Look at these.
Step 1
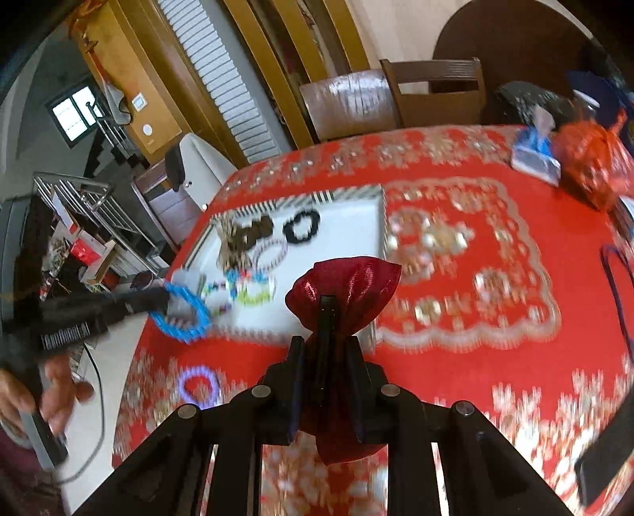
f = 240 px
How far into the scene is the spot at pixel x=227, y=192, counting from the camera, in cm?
58.2
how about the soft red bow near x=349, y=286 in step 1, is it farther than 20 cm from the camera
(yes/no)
no
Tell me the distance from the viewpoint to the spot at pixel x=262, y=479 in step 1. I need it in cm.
18.1
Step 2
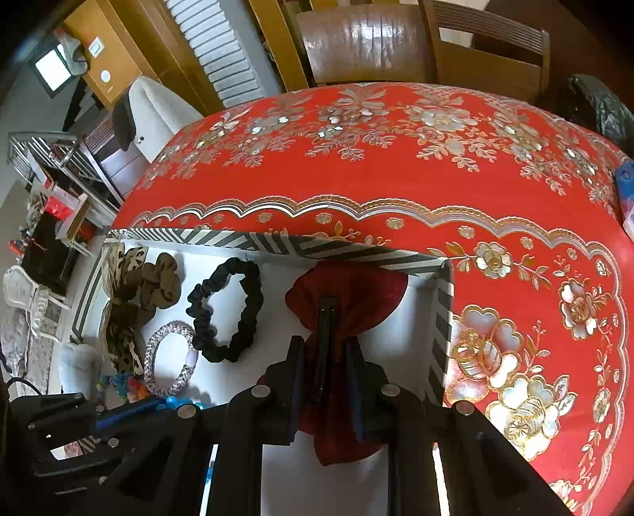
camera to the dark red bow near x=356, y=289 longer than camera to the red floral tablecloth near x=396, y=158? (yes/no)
no
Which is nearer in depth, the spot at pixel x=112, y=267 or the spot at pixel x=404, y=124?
spot at pixel x=112, y=267
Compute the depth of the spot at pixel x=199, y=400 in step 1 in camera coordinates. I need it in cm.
25.4
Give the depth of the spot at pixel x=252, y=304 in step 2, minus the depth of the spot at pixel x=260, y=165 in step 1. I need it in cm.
-47.7
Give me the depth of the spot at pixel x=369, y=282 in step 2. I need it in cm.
12.3
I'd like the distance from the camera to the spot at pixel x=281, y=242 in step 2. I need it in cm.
13.2
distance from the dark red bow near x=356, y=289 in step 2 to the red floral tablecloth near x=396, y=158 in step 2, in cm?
13.4
